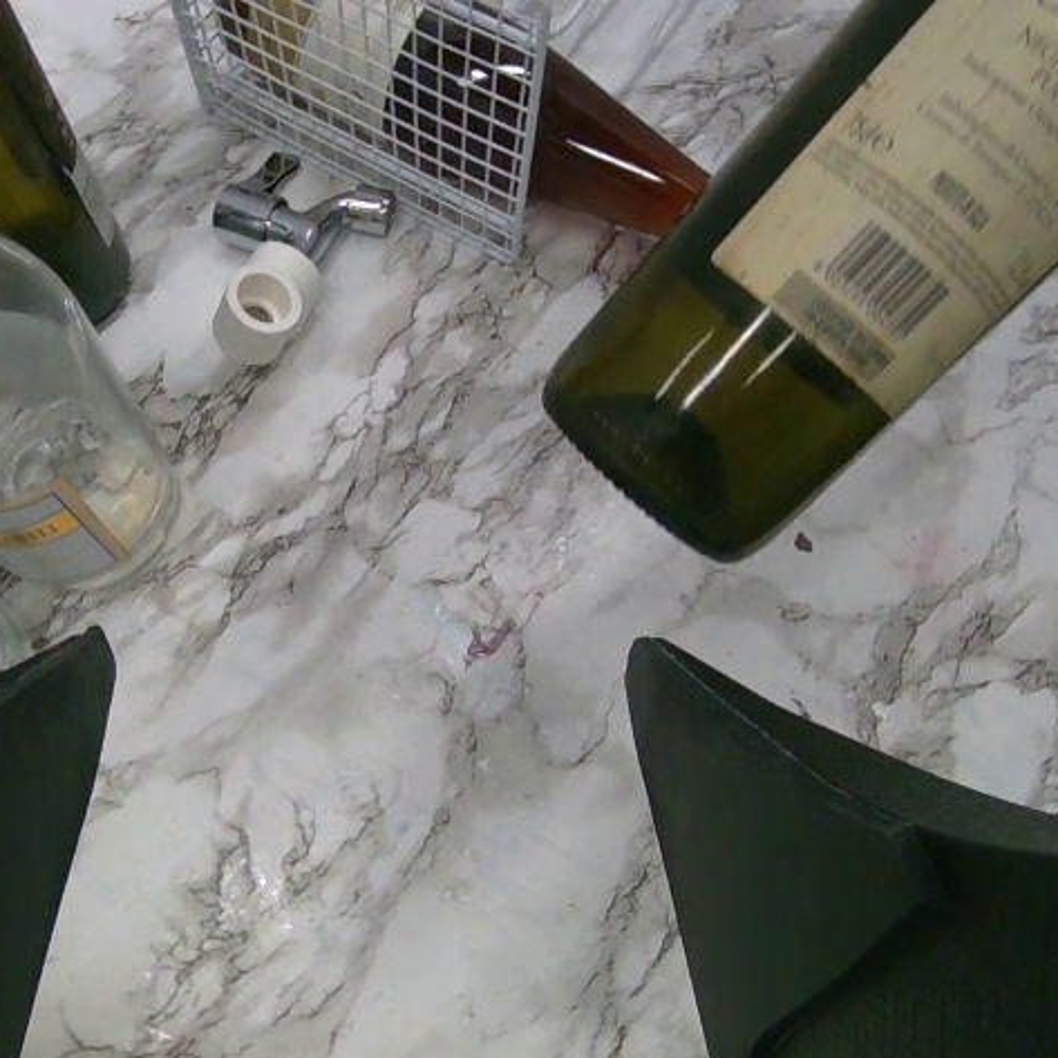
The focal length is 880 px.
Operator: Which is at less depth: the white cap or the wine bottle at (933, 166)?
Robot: The wine bottle.
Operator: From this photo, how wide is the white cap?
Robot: About 3.6 centimeters.
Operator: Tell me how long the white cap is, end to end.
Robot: About 5.8 centimeters.
